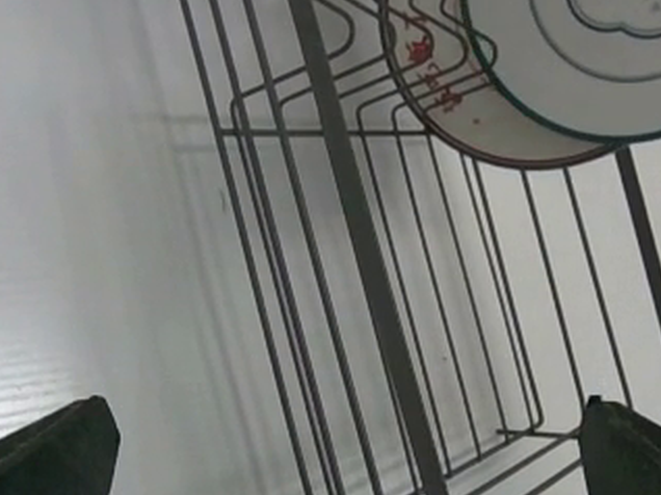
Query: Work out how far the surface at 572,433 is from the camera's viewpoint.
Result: roughly 505 millimetres
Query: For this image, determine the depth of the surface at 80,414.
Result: roughly 135 millimetres
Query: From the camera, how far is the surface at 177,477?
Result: roughly 339 millimetres
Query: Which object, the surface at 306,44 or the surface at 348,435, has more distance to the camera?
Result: the surface at 348,435
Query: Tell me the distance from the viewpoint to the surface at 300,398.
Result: roughly 397 millimetres
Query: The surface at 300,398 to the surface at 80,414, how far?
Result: roughly 268 millimetres
